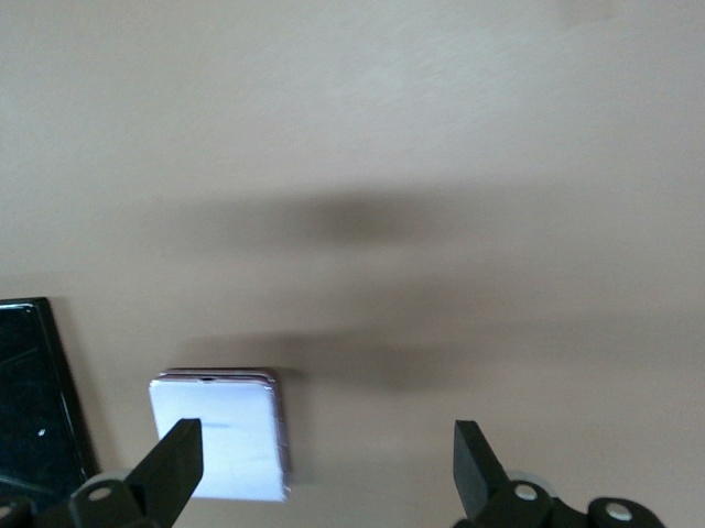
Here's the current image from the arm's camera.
fingertip-to-pale phone at pixel x=218, y=435 distance (mm)	125
the long black phone at pixel x=34, y=402 along-axis offset from the gripper tips (mm)	97
required lateral move for the long black phone at pixel x=34, y=402	left
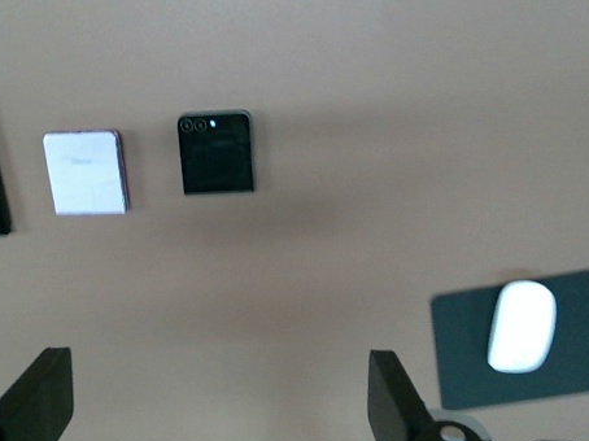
fingertip-to-small black phone at pixel x=217, y=151 distance (mm)	352
the lavender phone at pixel x=87, y=173 along-axis offset from the gripper tips (mm)	345
required lateral move for the lavender phone at pixel x=87, y=173	left
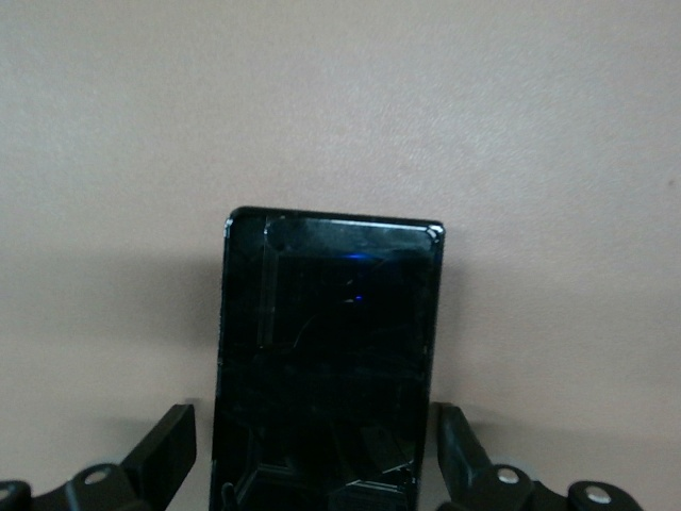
fingertip-to-long black phone at pixel x=328, y=363 distance (mm)	44
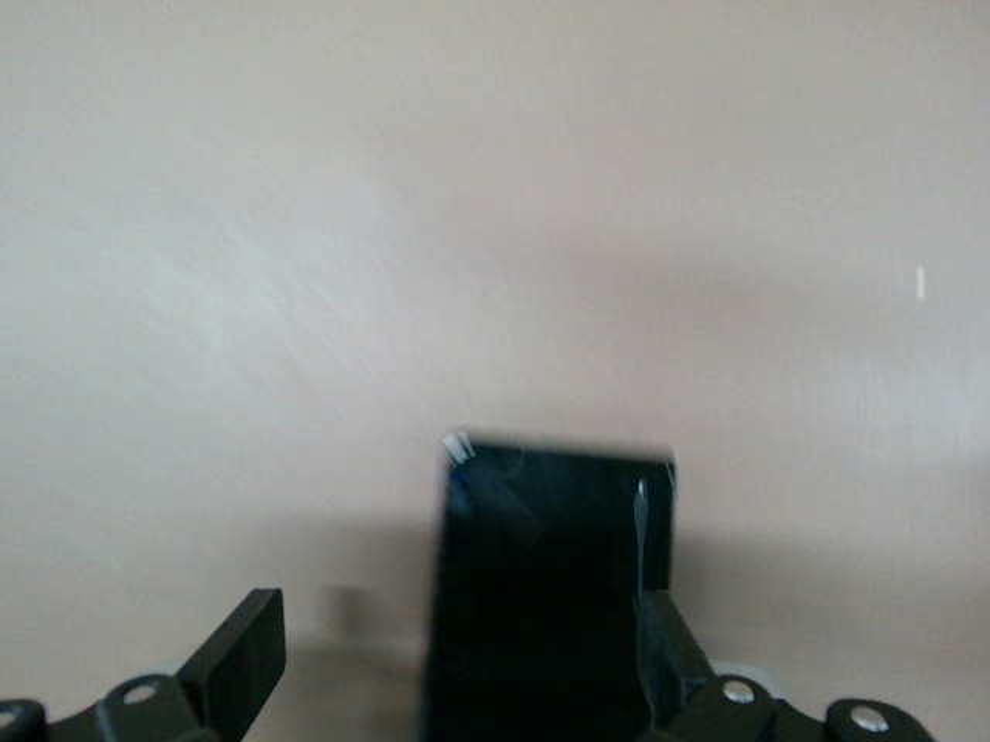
fingertip-to-phone at pixel x=549, y=603 distance (mm)	25
